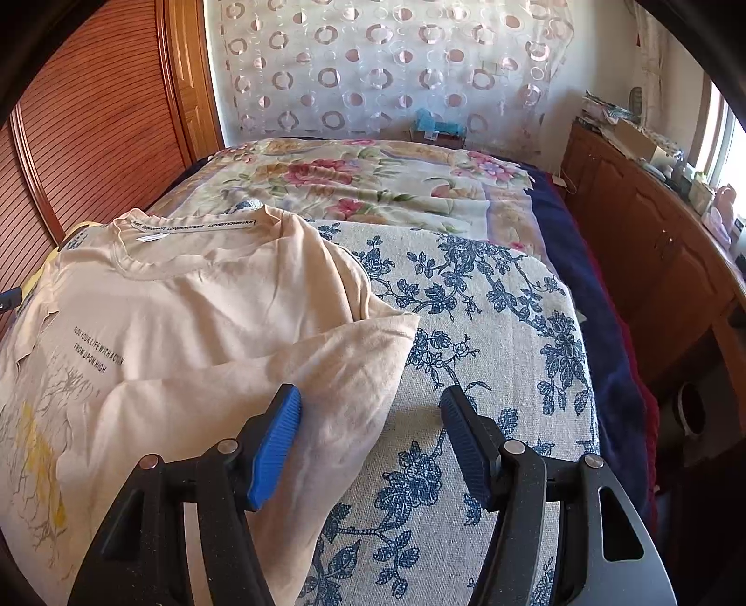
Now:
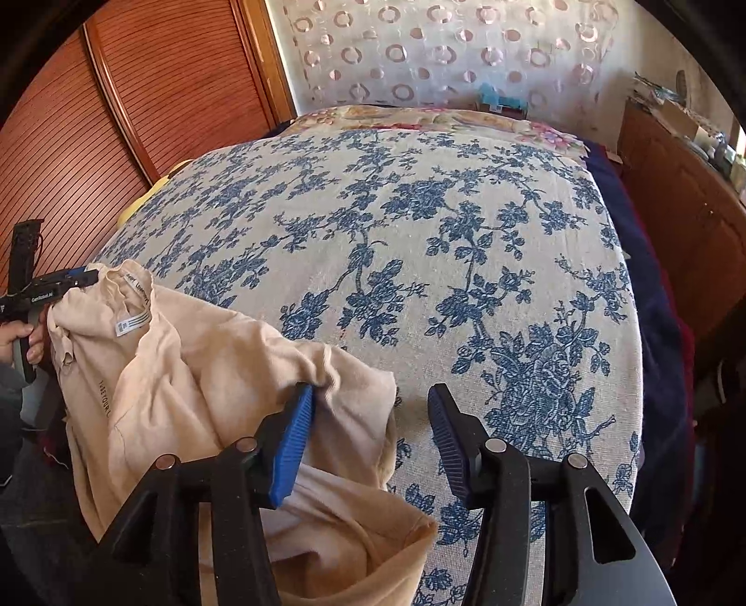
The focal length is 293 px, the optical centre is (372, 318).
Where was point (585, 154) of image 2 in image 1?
[530, 186]
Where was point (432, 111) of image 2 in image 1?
[359, 144]
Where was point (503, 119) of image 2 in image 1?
[438, 150]
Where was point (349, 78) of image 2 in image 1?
[279, 105]
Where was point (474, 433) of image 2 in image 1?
on the gripper
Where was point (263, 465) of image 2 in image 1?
on the gripper
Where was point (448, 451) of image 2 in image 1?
on the gripper
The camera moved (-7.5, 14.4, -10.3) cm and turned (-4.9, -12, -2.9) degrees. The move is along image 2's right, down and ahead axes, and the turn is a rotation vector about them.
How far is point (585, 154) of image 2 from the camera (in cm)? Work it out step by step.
In image 1: (530, 186)
Lens distortion: too large to triangulate
Depth by eye ≈ 80.9 cm
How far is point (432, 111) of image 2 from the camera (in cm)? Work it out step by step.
In image 1: (359, 144)
Lens distortion: too large to triangulate
Depth by eye ≈ 106.8 cm
